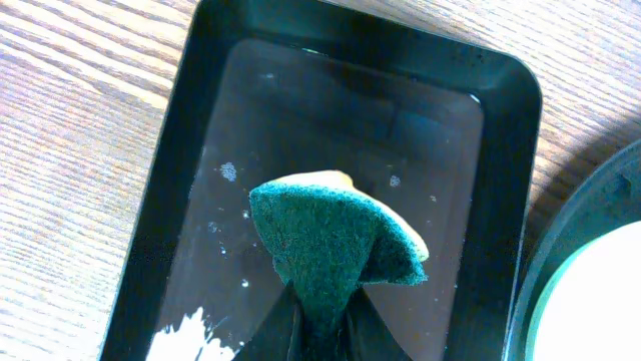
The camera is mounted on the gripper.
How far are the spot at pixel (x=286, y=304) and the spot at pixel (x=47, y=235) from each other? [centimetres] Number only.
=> 17.9
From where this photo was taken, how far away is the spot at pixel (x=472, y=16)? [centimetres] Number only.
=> 22.2
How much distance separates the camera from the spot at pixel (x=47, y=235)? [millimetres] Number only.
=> 179
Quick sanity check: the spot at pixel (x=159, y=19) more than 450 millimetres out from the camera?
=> no
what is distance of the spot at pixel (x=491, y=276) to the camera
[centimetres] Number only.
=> 18.1
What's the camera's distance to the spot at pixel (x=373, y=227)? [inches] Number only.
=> 3.2
